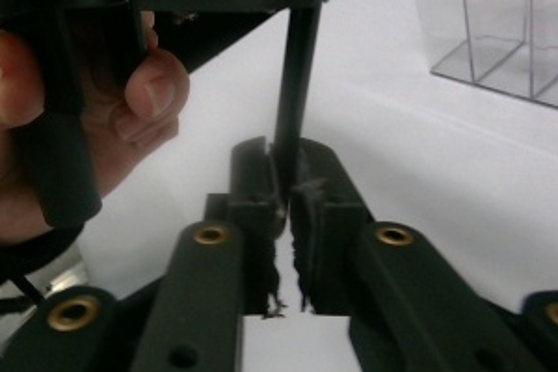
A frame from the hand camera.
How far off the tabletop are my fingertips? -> 13.9 cm
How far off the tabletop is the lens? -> 21.3 cm
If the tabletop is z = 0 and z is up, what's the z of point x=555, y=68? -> 3.2 cm
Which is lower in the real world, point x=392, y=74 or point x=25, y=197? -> point x=392, y=74
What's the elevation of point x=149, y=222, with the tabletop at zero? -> 0.0 cm
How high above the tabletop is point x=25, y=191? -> 14.0 cm
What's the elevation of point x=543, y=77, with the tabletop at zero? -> 2.3 cm
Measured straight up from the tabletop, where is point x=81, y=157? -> 14.4 cm
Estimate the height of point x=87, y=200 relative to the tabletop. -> 12.8 cm
